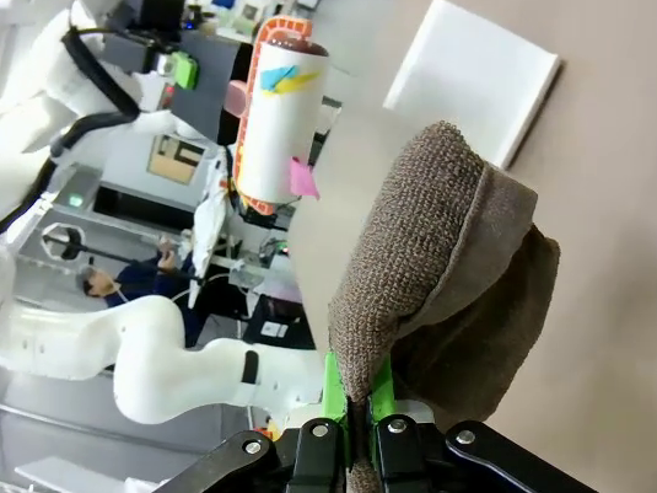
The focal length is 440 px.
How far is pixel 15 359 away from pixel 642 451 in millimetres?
752

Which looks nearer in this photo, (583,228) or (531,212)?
(531,212)

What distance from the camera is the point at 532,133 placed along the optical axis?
32.9cm

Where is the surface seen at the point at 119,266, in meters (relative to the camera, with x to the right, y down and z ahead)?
(-1.223, 0.116, 2.439)

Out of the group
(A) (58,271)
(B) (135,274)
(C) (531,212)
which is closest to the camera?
(C) (531,212)

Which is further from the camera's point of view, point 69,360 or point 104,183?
point 104,183

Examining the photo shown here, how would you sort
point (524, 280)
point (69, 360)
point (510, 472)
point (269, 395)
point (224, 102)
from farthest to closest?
point (269, 395)
point (69, 360)
point (224, 102)
point (524, 280)
point (510, 472)

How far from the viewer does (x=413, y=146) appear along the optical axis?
12.6 centimetres

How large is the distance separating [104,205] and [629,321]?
17.628ft

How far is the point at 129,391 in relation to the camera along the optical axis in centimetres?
56.1

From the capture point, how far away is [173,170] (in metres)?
2.819

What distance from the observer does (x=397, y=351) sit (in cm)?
14.3

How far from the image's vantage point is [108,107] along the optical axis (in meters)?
0.497

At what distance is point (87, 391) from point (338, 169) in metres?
3.164

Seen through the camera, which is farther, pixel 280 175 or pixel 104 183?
pixel 104 183

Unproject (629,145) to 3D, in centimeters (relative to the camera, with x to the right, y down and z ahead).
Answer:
(19.4, -6.5, 24.0)

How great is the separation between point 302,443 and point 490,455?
0.044 meters

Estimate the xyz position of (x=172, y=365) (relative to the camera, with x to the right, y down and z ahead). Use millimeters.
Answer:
(-225, 171, 604)

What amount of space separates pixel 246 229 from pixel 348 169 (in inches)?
64.82

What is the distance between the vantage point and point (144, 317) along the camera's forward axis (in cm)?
67.9

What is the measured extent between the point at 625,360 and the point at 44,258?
449.3cm

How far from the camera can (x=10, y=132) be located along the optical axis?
283.7cm

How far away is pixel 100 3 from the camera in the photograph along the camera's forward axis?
398 millimetres
